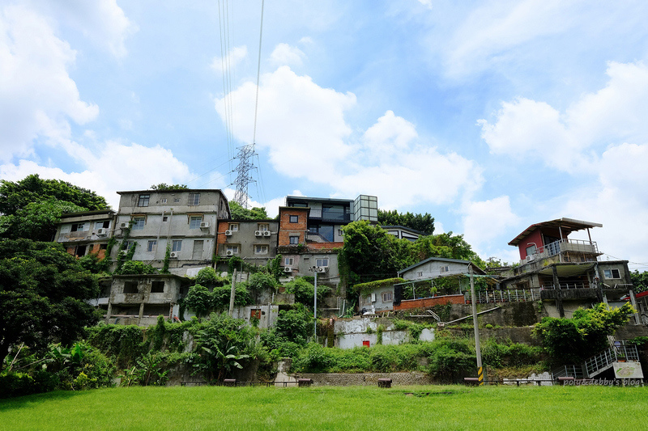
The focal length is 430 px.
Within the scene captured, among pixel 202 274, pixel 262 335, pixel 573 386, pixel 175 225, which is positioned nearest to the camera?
pixel 573 386

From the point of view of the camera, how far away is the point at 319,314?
3978 cm

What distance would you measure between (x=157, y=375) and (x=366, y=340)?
15217 millimetres

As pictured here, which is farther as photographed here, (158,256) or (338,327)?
(158,256)

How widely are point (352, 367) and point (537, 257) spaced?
21.8 m

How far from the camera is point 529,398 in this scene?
17922 mm

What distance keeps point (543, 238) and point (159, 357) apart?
34.1 m

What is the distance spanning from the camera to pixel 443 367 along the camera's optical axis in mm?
26000

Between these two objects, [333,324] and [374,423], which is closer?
[374,423]

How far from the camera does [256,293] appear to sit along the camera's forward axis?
1486 inches

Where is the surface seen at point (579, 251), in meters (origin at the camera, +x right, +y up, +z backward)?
(21.74, -3.10, -36.75)

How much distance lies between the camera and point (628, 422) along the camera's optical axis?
1290 centimetres

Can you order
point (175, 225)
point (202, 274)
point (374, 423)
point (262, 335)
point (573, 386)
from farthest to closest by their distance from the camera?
point (175, 225), point (202, 274), point (262, 335), point (573, 386), point (374, 423)

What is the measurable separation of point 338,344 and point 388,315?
463cm

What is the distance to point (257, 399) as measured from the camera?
18.8m

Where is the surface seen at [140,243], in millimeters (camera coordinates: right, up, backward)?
(-19789, -3058, -46594)

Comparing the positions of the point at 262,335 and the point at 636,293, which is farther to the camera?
the point at 636,293

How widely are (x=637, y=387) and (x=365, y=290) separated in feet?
75.7

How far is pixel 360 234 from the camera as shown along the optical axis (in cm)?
4378

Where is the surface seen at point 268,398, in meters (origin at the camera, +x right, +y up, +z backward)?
(-2.46, -8.10, -19.12)

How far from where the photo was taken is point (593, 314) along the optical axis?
2783 centimetres

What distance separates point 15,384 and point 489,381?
24.8 metres

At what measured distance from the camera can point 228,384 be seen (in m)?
26.2
